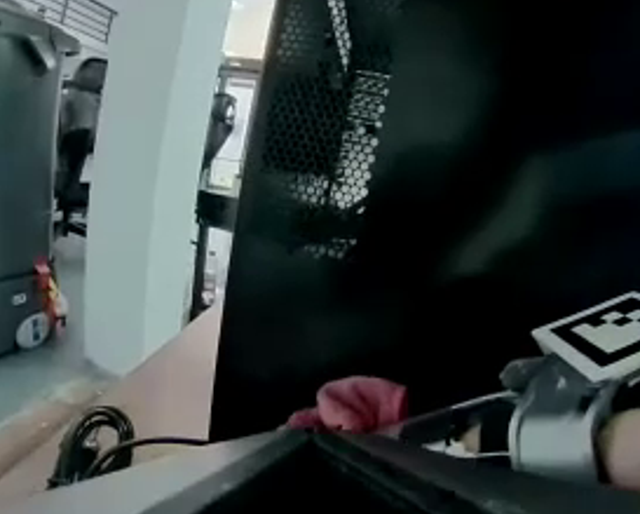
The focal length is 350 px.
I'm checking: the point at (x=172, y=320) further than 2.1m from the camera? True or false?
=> false
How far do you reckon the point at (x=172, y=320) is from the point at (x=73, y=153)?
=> 1.323m
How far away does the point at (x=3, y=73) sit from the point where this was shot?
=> 0.721m
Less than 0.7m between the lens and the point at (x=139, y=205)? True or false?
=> false
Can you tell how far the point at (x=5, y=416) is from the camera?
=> 0.713m
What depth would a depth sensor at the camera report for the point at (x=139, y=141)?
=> 0.896m
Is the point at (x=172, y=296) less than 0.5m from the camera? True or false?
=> false
